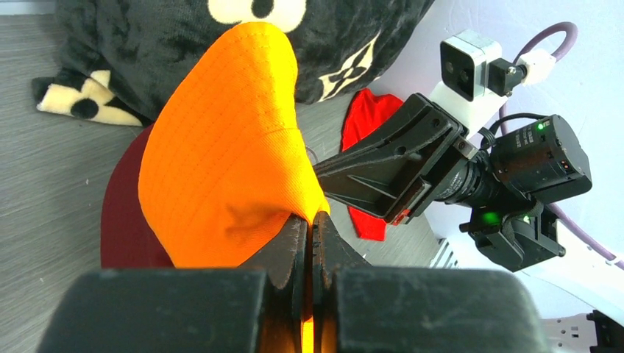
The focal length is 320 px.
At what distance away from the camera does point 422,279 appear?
1.33 inches

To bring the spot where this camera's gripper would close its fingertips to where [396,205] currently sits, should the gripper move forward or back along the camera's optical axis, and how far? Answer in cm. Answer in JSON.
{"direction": "forward", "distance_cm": 12.2}

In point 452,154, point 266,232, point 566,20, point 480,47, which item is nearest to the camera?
point 266,232

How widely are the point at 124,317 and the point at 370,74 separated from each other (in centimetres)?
64.8

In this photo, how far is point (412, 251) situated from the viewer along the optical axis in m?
0.77

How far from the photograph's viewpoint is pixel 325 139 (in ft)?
2.19

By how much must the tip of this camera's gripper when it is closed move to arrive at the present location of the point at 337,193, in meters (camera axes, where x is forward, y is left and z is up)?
(0.116, -0.024, 0.005)

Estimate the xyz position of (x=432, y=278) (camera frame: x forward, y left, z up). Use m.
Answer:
(0.034, -0.013, -0.011)

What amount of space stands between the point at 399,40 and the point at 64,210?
572 millimetres

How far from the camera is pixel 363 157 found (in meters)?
0.26

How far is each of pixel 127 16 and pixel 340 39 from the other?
256 mm

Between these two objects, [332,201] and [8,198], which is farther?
[332,201]

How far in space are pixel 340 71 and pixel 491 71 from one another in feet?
1.05

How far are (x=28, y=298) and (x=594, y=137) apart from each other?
35.25 inches

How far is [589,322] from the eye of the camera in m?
0.43

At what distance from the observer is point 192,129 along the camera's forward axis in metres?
0.15

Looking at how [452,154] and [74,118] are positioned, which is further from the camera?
[74,118]

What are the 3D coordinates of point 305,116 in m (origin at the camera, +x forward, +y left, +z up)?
(0.643, 0.012, 0.125)

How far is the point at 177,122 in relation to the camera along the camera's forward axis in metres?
0.15

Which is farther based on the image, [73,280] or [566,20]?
[566,20]

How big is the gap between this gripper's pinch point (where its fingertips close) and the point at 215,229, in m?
0.04

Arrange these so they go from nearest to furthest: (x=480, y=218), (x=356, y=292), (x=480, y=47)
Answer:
(x=356, y=292) → (x=480, y=47) → (x=480, y=218)

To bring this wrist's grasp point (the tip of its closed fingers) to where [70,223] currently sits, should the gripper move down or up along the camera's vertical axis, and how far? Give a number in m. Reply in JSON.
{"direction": "down", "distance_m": 0.033}

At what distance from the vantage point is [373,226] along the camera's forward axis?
2.250 feet

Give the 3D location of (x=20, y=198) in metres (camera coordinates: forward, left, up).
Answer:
(0.335, 0.310, -0.021)

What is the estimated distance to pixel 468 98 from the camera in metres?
0.25

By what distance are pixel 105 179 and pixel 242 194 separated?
1.104ft
